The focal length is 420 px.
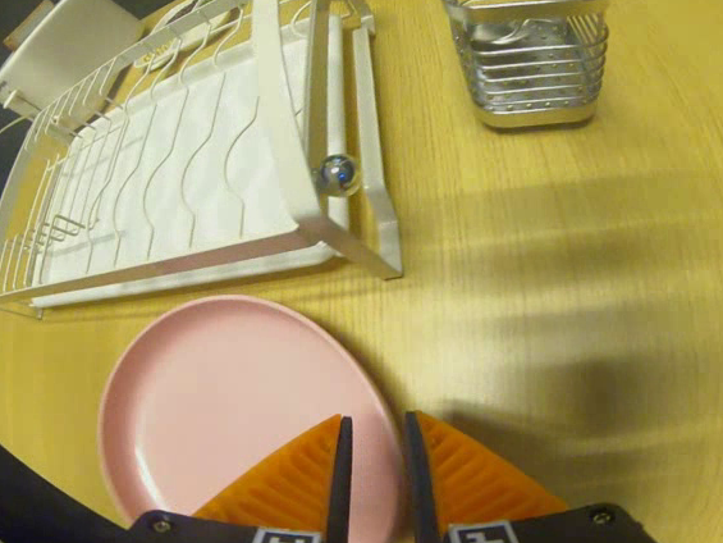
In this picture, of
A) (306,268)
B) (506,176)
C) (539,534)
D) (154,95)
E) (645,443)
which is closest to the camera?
(539,534)

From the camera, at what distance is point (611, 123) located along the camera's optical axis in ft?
0.649

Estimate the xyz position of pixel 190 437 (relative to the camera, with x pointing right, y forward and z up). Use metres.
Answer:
(-0.109, 0.231, -0.121)

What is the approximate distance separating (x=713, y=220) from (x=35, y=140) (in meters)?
0.603

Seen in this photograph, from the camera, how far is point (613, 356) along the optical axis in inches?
6.34

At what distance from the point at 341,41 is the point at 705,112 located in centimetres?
27.6

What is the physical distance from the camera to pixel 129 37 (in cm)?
44.9

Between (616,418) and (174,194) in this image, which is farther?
(174,194)

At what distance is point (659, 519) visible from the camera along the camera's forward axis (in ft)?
0.392

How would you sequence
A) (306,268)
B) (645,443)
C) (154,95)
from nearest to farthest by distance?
(645,443) < (306,268) < (154,95)

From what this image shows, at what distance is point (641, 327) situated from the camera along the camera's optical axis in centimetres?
16.0

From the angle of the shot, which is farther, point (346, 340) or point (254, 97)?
point (254, 97)

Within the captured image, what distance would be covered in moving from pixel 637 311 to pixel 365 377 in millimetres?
131

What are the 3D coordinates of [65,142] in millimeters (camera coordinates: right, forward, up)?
(-389, 424, 187)

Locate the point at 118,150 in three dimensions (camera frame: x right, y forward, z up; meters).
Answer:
(-0.262, 0.378, 0.145)

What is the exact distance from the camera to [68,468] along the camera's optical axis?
28.4 centimetres

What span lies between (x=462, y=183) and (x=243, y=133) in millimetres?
184

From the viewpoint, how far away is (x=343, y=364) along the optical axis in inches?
7.82

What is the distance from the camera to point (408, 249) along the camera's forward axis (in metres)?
0.223

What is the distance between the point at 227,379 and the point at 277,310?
65mm

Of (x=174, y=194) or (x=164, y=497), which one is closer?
(x=164, y=497)

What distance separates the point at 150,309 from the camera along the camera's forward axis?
0.292m

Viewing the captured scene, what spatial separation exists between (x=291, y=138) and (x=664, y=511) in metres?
0.239
